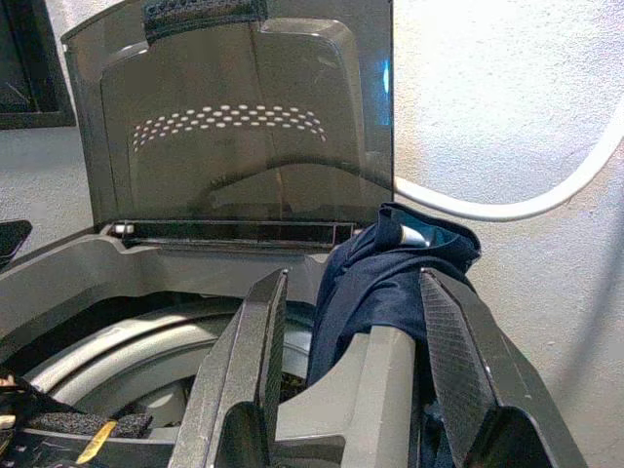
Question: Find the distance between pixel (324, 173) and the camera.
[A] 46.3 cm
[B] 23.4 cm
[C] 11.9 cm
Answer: [A] 46.3 cm

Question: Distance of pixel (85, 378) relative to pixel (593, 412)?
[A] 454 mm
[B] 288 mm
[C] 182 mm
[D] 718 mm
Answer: [D] 718 mm

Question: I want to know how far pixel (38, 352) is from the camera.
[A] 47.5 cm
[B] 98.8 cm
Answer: [A] 47.5 cm

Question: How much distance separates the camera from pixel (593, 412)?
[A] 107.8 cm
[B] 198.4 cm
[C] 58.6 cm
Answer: [C] 58.6 cm

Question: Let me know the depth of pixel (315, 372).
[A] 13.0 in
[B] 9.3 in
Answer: [A] 13.0 in

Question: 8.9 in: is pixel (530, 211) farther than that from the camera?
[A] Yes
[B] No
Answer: [A] Yes

